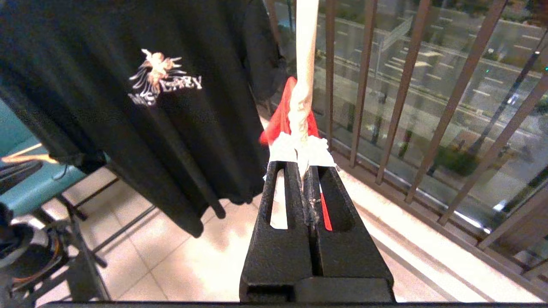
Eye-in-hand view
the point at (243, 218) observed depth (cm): 148
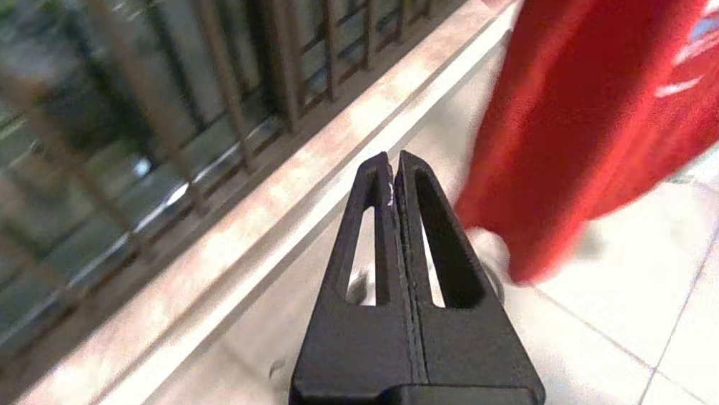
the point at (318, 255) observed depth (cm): 118
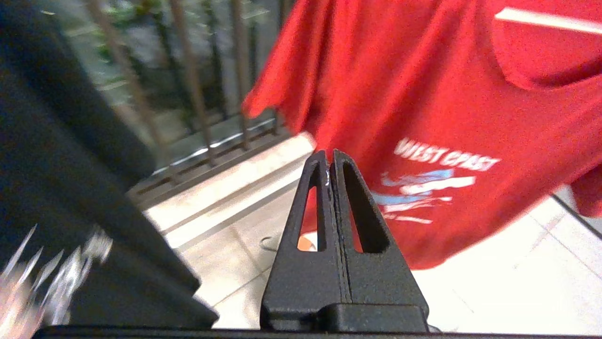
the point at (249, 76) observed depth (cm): 88
